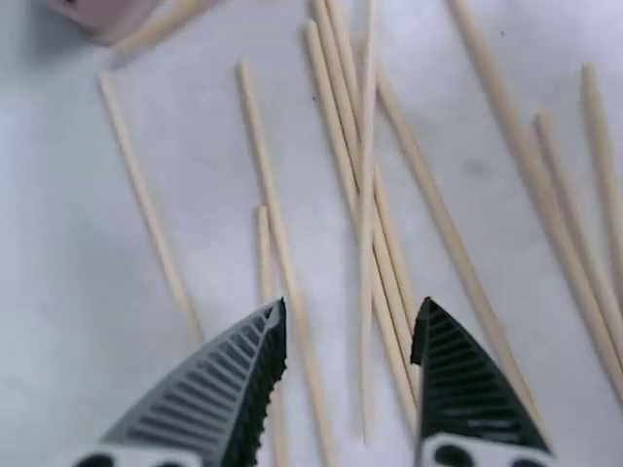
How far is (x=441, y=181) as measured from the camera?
0.602ft

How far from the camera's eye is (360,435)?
20.0cm

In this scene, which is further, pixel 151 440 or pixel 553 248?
pixel 553 248

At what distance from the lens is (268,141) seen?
0.193 m

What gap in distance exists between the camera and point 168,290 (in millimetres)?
208

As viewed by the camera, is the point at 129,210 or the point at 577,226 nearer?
the point at 577,226

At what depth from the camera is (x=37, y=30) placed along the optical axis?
0.678ft

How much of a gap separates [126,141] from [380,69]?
0.119 metres

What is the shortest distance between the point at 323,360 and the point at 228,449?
12.3 cm

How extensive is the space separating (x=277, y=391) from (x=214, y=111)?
0.430 ft

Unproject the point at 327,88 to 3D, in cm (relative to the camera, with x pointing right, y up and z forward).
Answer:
(0.6, 6.2, 18.7)

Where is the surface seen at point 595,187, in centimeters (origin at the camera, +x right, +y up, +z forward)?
(11.2, 1.9, 17.4)

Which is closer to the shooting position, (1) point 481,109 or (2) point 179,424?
(2) point 179,424

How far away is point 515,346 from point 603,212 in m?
0.064

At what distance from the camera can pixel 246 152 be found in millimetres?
195

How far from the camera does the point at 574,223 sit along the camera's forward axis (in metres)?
0.177

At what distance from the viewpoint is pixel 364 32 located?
0.183 m
